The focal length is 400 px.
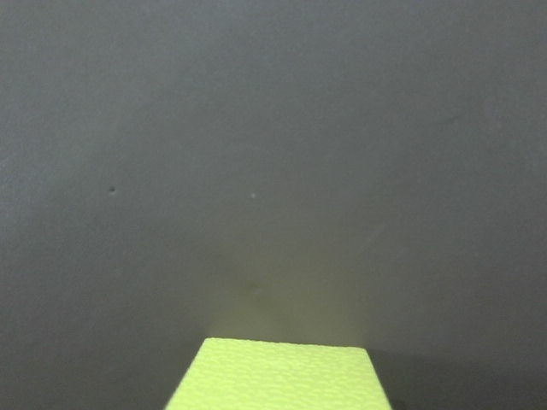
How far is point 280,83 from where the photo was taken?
146 millimetres

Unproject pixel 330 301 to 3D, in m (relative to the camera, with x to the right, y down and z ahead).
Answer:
(0.021, 0.035, 0.148)

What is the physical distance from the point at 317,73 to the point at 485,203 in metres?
0.077

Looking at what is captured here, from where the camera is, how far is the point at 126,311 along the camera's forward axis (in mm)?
152

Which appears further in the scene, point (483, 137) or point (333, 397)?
point (483, 137)

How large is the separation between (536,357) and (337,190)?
0.314ft

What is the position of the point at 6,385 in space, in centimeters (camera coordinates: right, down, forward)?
(-10.6, 7.1, 15.6)

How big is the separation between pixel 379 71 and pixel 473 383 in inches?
4.74

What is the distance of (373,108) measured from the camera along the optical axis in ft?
0.475

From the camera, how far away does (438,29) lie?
14.3 centimetres

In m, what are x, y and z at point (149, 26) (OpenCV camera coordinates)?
(-0.046, -0.067, 0.148)

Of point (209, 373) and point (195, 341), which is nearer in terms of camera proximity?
point (209, 373)

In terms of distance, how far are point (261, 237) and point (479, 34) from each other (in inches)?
4.23

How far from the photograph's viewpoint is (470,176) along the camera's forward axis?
144 mm

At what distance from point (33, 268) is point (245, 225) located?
0.084 m

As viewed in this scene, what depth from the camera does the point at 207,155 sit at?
0.487ft

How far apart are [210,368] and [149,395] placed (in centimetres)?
4.4

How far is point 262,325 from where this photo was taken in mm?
150

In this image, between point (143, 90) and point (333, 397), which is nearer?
point (333, 397)

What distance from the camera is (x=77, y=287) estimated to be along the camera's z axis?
0.153 meters

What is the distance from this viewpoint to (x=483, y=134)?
14.3cm
